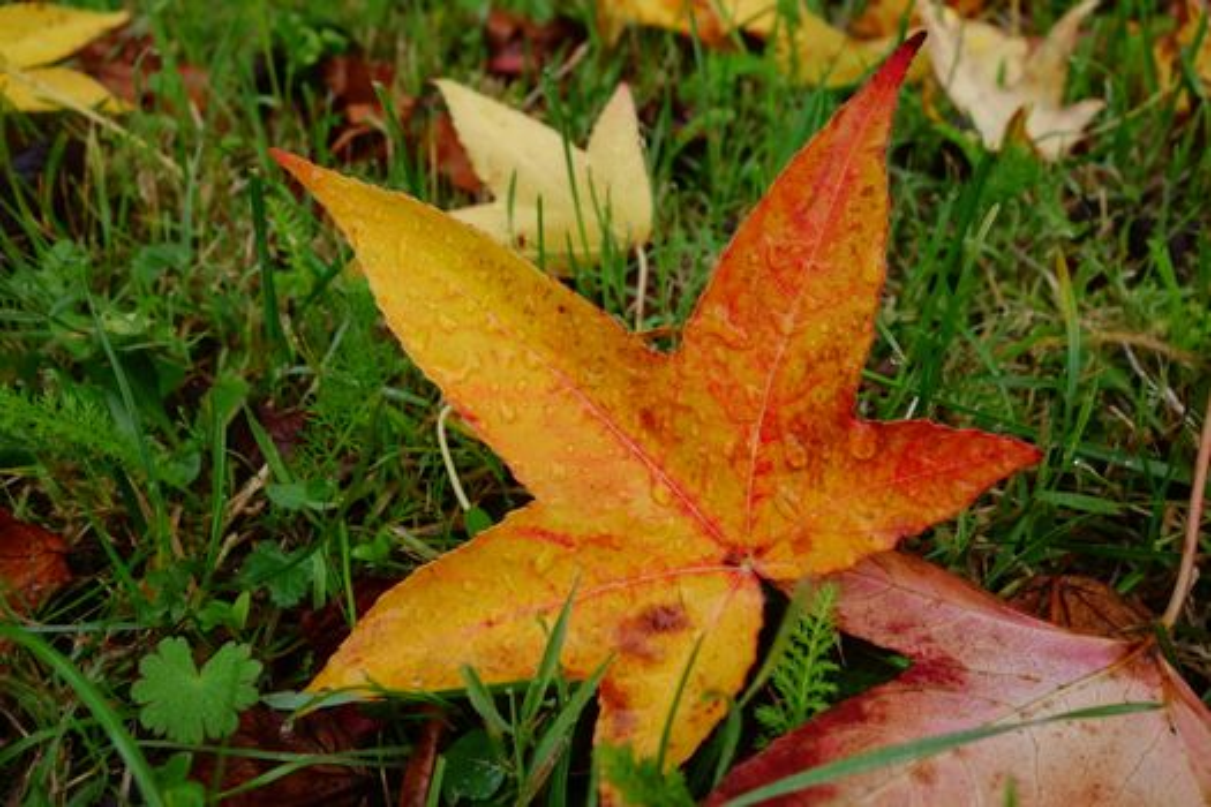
Operator: What's the grasp width for the small yellow leaf seen at (554,178)? Measure in mm. No need to be exact. Use a full sentence.
Robot: In reality, the small yellow leaf seen at (554,178) is 52 mm wide.
Operator: What depth would a depth sensor at the camera report for the small yellow leaf seen at (554,178)? Measure in mm. No need to be exact. Use a full sentence.
Robot: The picture puts the small yellow leaf seen at (554,178) at a depth of 350 mm.
Operator: How wide is the leaf stem seen at (1191,526) from the gripper's point of view? Measure in mm. No need to be exact. Use a full sentence.
Robot: The true width of the leaf stem seen at (1191,526) is 2 mm.
Operator: Please report the distance between the lens and the small green plant seen at (803,669). Measure in mm. No need to be exact. Use a full sentence.
Robot: Relative to the camera, the small green plant seen at (803,669) sits at a depth of 268 mm.
Operator: Let me know the depth of the leaf stem seen at (1191,526). Measure in mm. No need to be exact. Use a full sentence.
Robot: From the lens, the leaf stem seen at (1191,526) is about 276 mm away.
Operator: Tell me the distance between the small green plant seen at (803,669) and the leaf stem seen at (1191,526). Measure in mm. No need to be exact. Use a full sentence.
Robot: The straight-line distance between the small green plant seen at (803,669) and the leaf stem seen at (1191,526) is 67 mm.
